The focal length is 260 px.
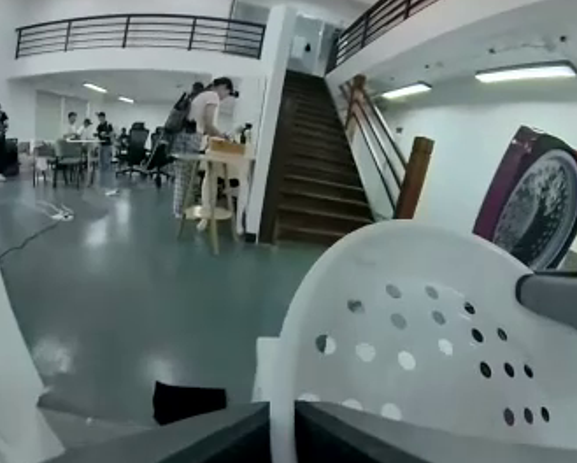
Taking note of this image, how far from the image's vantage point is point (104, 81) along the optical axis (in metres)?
4.49

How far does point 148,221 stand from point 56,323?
1574 millimetres

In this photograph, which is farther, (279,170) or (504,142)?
(504,142)

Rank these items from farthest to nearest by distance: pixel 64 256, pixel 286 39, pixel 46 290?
pixel 286 39, pixel 64 256, pixel 46 290

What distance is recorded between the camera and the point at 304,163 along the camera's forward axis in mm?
3387

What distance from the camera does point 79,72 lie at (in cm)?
421.5

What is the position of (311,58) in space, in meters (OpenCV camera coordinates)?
(0.536, -4.113, 5.870)

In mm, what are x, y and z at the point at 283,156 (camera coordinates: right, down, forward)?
(-44, -634, 2244)

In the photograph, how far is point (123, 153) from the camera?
4.71 meters

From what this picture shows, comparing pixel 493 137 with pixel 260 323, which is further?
pixel 493 137

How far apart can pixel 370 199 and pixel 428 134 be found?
68.61 inches

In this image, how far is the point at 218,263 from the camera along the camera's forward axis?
6.351 ft

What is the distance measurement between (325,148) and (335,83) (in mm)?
1985

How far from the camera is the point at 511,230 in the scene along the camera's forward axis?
0.32 metres

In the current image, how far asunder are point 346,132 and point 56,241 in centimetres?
403.6

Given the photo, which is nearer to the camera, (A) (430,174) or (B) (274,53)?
(B) (274,53)

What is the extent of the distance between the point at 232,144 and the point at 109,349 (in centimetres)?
185.7

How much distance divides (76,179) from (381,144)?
4.53 m

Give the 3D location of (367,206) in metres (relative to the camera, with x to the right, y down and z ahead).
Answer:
(0.948, -0.319, 3.153)

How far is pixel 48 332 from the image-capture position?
0.99 meters

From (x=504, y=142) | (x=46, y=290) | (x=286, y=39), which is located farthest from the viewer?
(x=504, y=142)

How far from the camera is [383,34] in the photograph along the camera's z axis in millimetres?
3218

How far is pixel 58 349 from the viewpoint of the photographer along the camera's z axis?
3.019 ft
